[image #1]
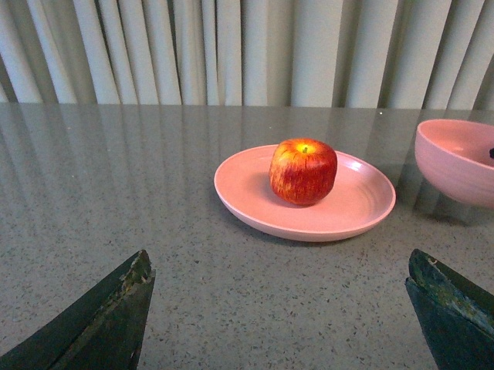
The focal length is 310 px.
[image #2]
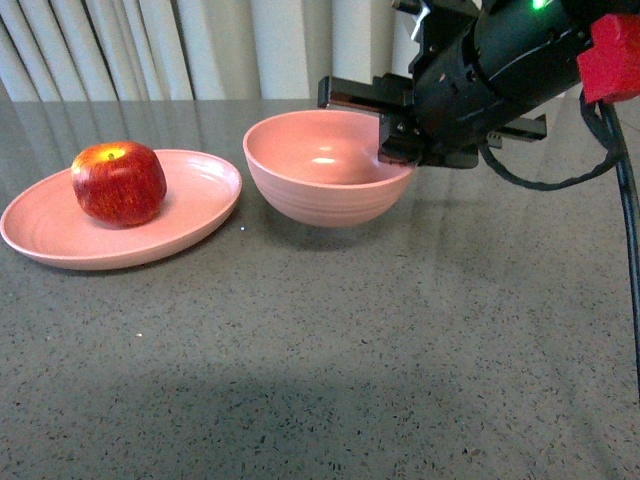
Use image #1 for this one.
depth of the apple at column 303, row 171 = 30 cm
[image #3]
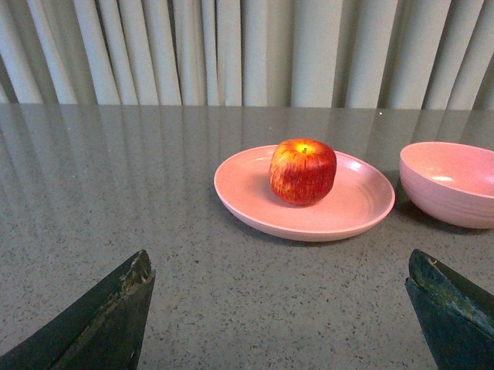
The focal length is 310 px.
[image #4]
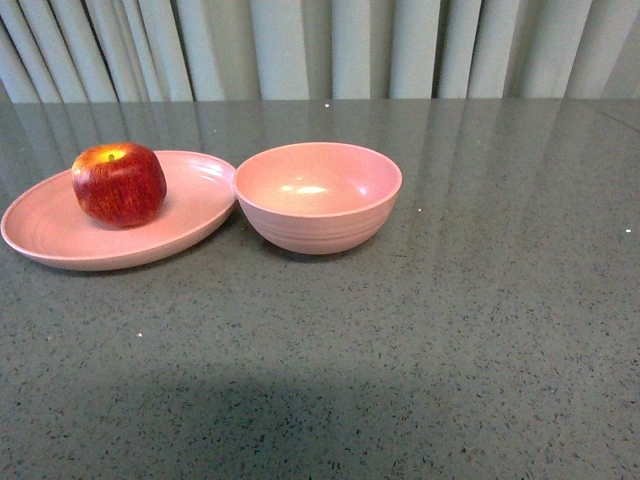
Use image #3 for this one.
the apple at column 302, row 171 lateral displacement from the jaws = right by 5 cm
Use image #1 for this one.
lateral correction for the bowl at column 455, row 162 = right
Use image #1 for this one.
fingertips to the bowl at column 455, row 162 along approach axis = 17 cm
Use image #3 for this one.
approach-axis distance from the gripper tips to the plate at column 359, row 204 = 21 cm
